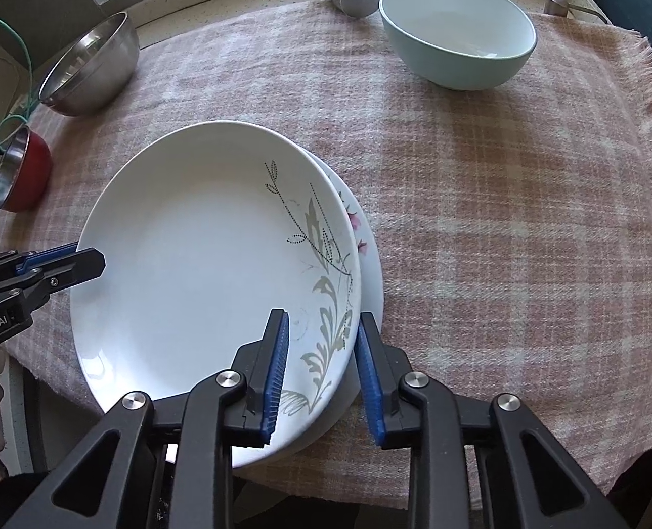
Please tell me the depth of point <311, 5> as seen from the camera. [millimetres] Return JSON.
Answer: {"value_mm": 239}
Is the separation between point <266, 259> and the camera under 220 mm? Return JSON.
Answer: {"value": true}
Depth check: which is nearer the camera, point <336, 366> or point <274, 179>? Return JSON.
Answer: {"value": "point <336, 366>"}
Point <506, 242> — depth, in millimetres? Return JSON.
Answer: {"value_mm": 168}
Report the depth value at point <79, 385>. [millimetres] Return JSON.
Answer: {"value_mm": 200}
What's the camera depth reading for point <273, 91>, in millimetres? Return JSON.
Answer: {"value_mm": 216}
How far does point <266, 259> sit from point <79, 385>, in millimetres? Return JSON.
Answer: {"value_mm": 227}
